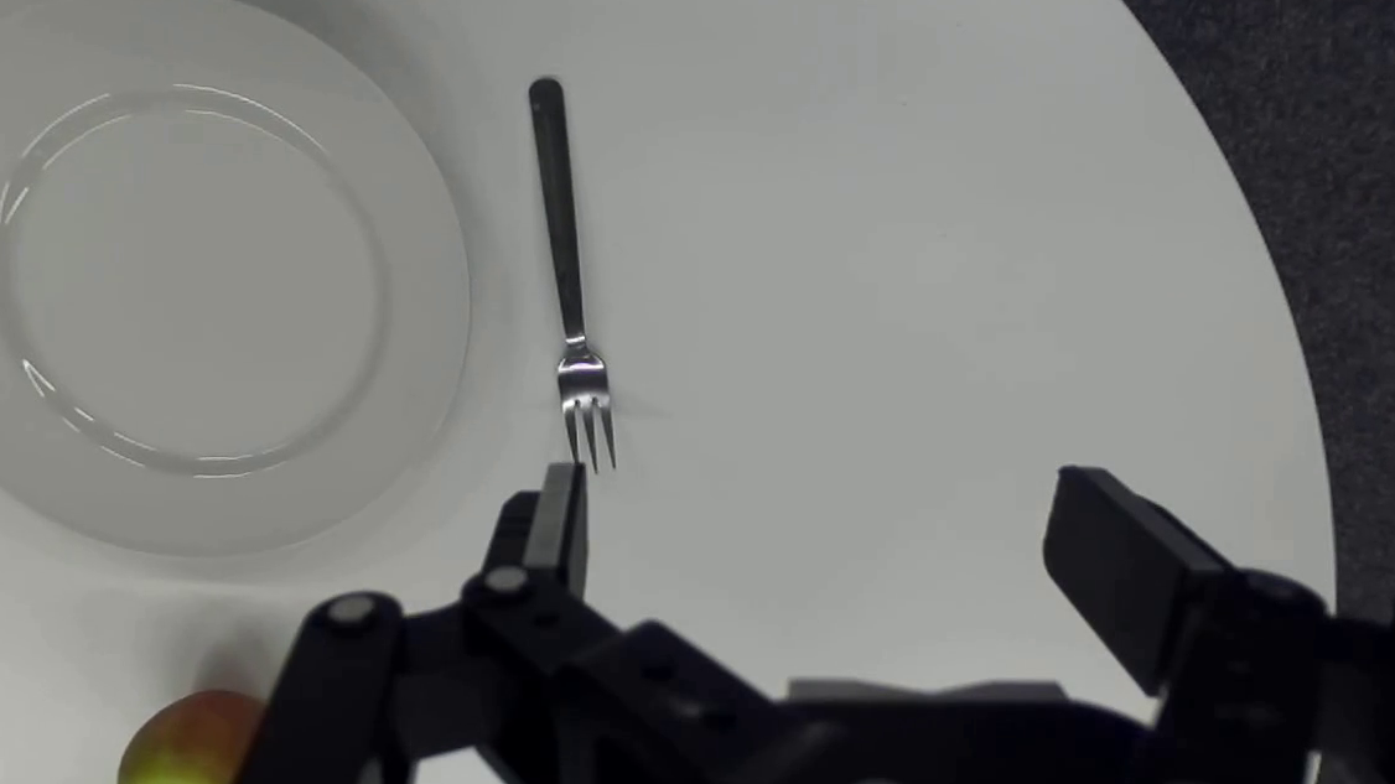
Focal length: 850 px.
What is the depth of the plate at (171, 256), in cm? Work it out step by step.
Real size ~ 25.6 cm
Edge pixels: (52, 516), (296, 28)
Size in pixels = sqrt((296 - 52)**2 + (516 - 28)**2) = 546 px
Distance = focal length * real size / size in pixels = 850 * 25.6 / 546 = 39.9 cm
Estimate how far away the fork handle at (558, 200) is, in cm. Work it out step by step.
Real size ~ 12.3 cm
Edge pixels: (543, 78), (576, 340)
Size in pixels = sqrt((576 - 543)**2 + (340 - 78)**2) = 264 px
Distance = focal length * real size / size in pixels = 850 * 12.3 / 264 = 39.6 cm
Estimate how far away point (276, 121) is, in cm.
37.8
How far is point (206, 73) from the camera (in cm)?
36.8
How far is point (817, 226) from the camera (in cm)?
42.0
